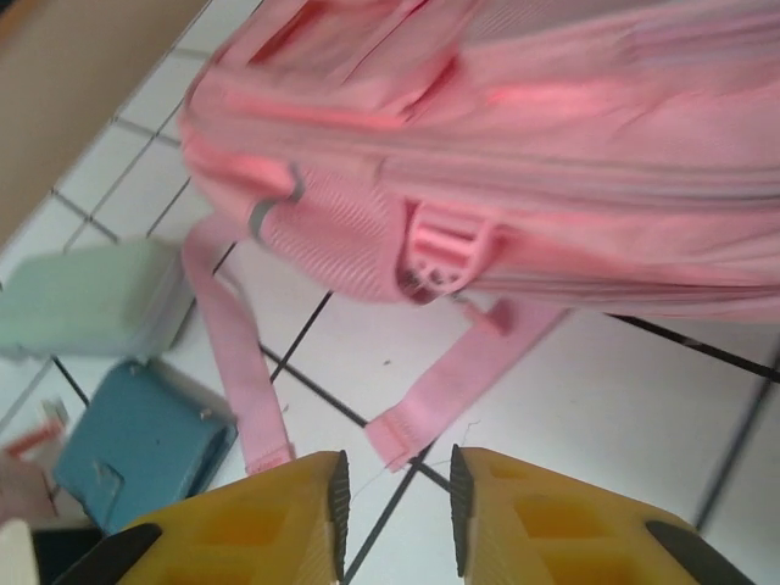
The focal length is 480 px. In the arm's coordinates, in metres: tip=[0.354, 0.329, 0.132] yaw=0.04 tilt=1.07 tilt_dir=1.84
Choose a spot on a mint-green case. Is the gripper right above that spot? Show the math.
Mint-green case: pixel (85, 299)
Spot straight below the gripper: (520, 534)
Offset right in the picture ≈ -0.245 m
Offset up in the picture ≈ 0.145 m
Picture right, in the arm's axes = (cos(yaw), sin(yaw)) = (cos(0.04), sin(0.04)) = (0.999, 0.040)
Picture up, in the arm's axes = (-sin(yaw), cos(yaw)) = (-0.040, 0.999)
Move = offset right × picture right + offset up × picture up = -0.245 × (0.999, 0.040) + 0.145 × (-0.040, 0.999) = (-0.251, 0.135) m
Goal = tip + move = (0.354, 0.329) + (-0.251, 0.135) = (0.103, 0.464) m
Length of the move = √((-0.251)² + 0.135²) = 0.285 m
Lined up (within 0.02 m)? 0.285 ≥ 0.02, so no
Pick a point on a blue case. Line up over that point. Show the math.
Blue case: pixel (140, 439)
Spot straight below the gripper: (520, 534)
Offset right in the picture ≈ -0.203 m
Offset up in the picture ≈ 0.058 m
Picture right, in the arm's axes = (cos(yaw), sin(yaw)) = (cos(0.04), sin(0.04)) = (0.999, 0.040)
Picture up, in the arm's axes = (-sin(yaw), cos(yaw)) = (-0.040, 0.999)
Move = offset right × picture right + offset up × picture up = -0.203 × (0.999, 0.040) + 0.058 × (-0.040, 0.999) = (-0.205, 0.050) m
Goal = tip + move = (0.354, 0.329) + (-0.205, 0.050) = (0.149, 0.379) m
Length of the move = √((-0.205)² + 0.050²) = 0.211 m
Lined up before the move (within 0.02 m)? 0.211 ≥ 0.02, so no
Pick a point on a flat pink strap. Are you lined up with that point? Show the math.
Flat pink strap: pixel (238, 366)
Spot straight below the gripper: (520, 534)
Offset right in the picture ≈ -0.149 m
Offset up in the picture ≈ 0.097 m
Picture right, in the arm's axes = (cos(yaw), sin(yaw)) = (cos(0.04), sin(0.04)) = (0.999, 0.040)
Picture up, in the arm's axes = (-sin(yaw), cos(yaw)) = (-0.040, 0.999)
Move = offset right × picture right + offset up × picture up = -0.149 × (0.999, 0.040) + 0.097 × (-0.040, 0.999) = (-0.153, 0.091) m
Goal = tip + move = (0.354, 0.329) + (-0.153, 0.091) = (0.201, 0.420) m
Length of the move = √((-0.153)² + 0.091²) = 0.178 m
Lined up (within 0.02 m)? 0.178 ≥ 0.02, so no
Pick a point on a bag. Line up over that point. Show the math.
Bag: pixel (549, 110)
Spot straight below the gripper: (520, 534)
Offset right in the picture ≈ 0.046 m
Offset up in the picture ≈ 0.119 m
Picture right, in the arm's axes = (cos(yaw), sin(yaw)) = (cos(0.04), sin(0.04)) = (0.999, 0.040)
Picture up, in the arm's axes = (-sin(yaw), cos(yaw)) = (-0.040, 0.999)
Move = offset right × picture right + offset up × picture up = 0.046 × (0.999, 0.040) + 0.119 × (-0.040, 0.999) = (0.041, 0.121) m
Goal = tip + move = (0.354, 0.329) + (0.041, 0.121) = (0.395, 0.450) m
Length of the move = √(0.041² + 0.121²) = 0.128 m
Lined up before the move (within 0.02 m)? 0.128 ≥ 0.02, so no
